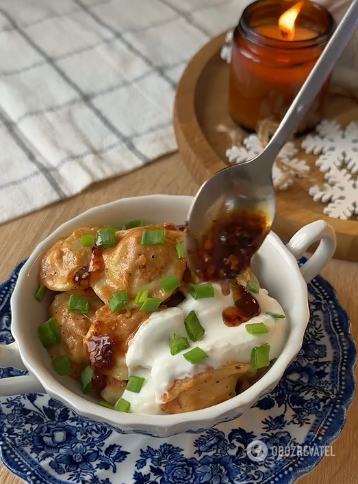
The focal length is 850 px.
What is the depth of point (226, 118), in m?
0.525
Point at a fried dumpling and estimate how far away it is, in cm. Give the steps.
Position in the image: (206, 388)
Edges: (160, 407), (252, 368)
Apparent size = sqrt((252 - 160)**2 + (407 - 368)**2) = 100 px
Real size ~ 3.8 cm
Depth = focal length * real size / apparent size = 850 * 3.8 / 100 = 32.3 cm
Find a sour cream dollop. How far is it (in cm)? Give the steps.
Position in the image: (211, 343)
Edges: (129, 374), (280, 306)
Apparent size = sqrt((280 - 129)**2 + (374 - 306)**2) = 166 px
Real size ~ 6.4 cm
Depth = focal length * real size / apparent size = 850 * 6.4 / 166 = 32.8 cm
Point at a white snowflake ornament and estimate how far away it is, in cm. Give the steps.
Position in the image: (283, 157)
Edges: (231, 146), (307, 172)
Apparent size = sqrt((307 - 231)**2 + (172 - 146)**2) = 80 px
Real size ~ 4.6 cm
Depth = focal length * real size / apparent size = 850 * 4.6 / 80 = 48.9 cm
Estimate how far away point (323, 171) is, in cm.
48.1
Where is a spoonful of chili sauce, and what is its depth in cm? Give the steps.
Position in the image: (227, 245)
Edges: (194, 272), (264, 214)
Apparent size = sqrt((264 - 194)**2 + (272 - 214)**2) = 91 px
Real size ~ 3.8 cm
Depth = focal length * real size / apparent size = 850 * 3.8 / 91 = 35.5 cm
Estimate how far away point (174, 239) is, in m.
0.359
